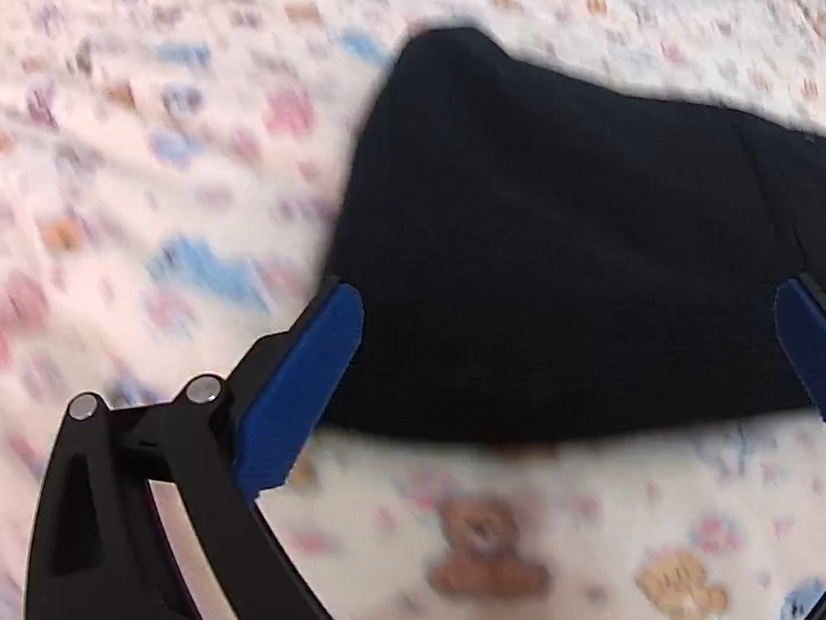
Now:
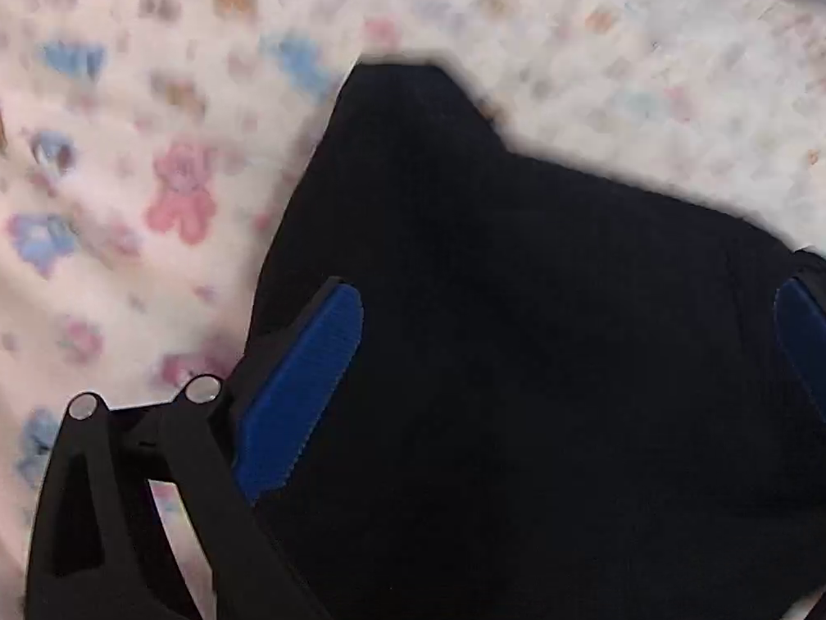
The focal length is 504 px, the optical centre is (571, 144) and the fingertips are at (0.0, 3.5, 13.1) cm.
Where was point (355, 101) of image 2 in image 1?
[412, 55]
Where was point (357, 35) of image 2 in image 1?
[402, 29]
